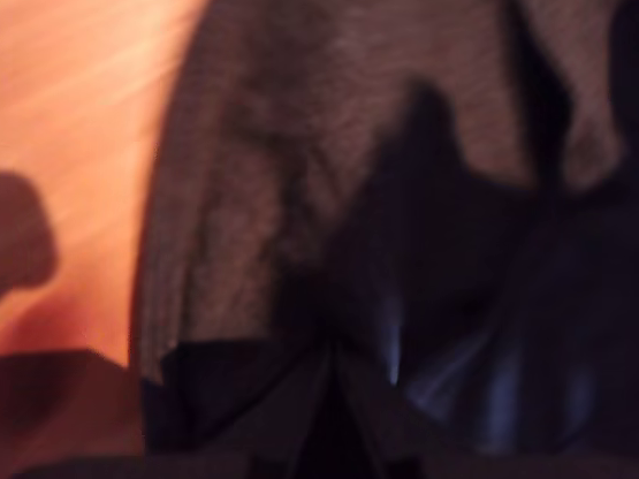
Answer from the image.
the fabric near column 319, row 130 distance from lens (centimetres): 12.7
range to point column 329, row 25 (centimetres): 12.4
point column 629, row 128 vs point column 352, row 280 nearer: point column 352, row 280
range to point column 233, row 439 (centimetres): 8.3
